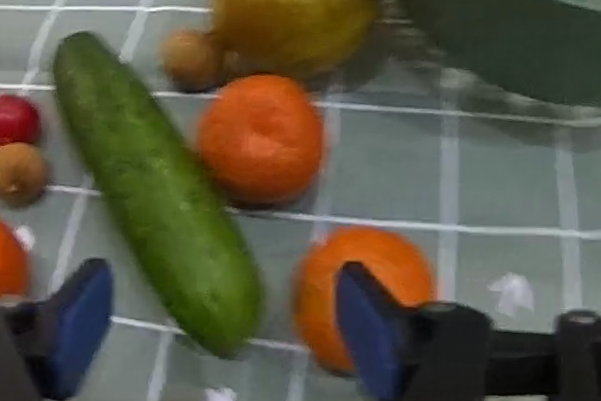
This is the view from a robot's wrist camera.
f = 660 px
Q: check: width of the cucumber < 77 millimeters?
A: yes
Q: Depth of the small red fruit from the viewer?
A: 271 millimeters
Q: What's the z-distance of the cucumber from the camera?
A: 217 millimeters
